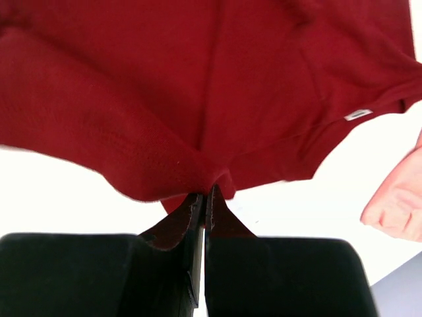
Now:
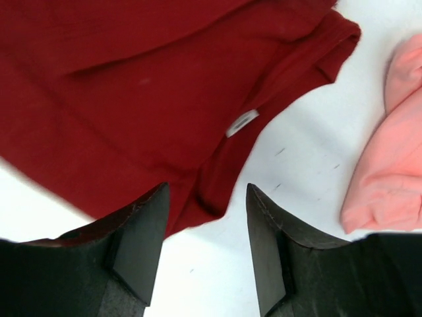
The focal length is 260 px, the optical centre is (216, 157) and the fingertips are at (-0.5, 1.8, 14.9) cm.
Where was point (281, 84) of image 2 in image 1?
[389, 100]
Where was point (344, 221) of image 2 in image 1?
[365, 215]
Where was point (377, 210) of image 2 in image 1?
[386, 214]
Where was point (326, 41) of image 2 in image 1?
[414, 88]
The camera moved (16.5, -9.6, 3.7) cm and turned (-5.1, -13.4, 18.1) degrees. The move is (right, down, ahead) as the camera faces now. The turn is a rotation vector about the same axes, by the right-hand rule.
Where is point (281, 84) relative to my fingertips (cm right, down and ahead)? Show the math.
In image 1: (389, 100)
Lens distortion: small
Corrected for the turn = (389, 100) rotated by (5.1, 13.4, -18.1) degrees = (463, -15)
Parallax in x = 463 - 281 = 182 px
Pixels from centre = 463 - 216 = 247 px
Depth = (focal length × move right - pixels from centre × move ahead) / parallax = (260 × 16.5 - 247 × 3.7) / 182 = (4290 - 913.9) / 182 = 3376.1 / 182 = 18.6 cm
Right of the camera = (x - centre x) × depth / focal length = (281 - 216) × 18.6 / 260 = 4.7 cm
Down from the camera = (y - centre y) × depth / focal length = (84 - 157) × 18.6 / 260 = -5.2 cm
From the fingertips = (right, down, depth) - fingertips = (4.7, -5.2, 18.6) - (-0.5, 1.8, 14.9) = (5.2, -7.0, 3.7) cm
Between the fingers? no
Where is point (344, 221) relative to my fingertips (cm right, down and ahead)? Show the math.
In image 1: (365, 215)
Lens distortion: small
Corrected for the turn = (365, 215) rotated by (5.1, 13.4, -18.1) degrees = (467, 132)
Parallax in x = 467 - 344 = 123 px
Pixels from centre = 467 - 216 = 251 px
Depth = (focal length × move right - pixels from centre × move ahead) / parallax = (260 × 16.5 - 251 × 3.7) / 123 = (4290 - 928.7) / 123 = 3361.3 / 123 = 27.3 cm
Right of the camera ≈ 13.6 cm
Down from the camera ≈ 6.8 cm
From the fingertips = (right, down, depth) - fingertips = (13.6, 6.8, 27.3) - (-0.5, 1.8, 14.9) = (14.1, 5.0, 12.4) cm
Between the fingers? no
